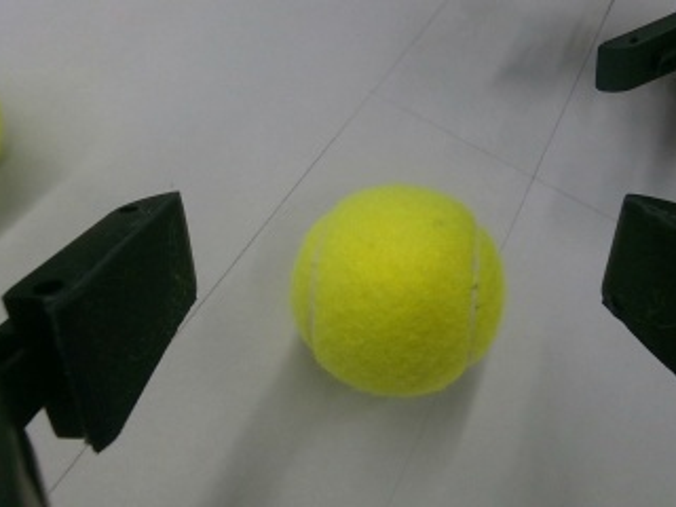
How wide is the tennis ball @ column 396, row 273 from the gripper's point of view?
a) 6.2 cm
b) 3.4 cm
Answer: a) 6.2 cm
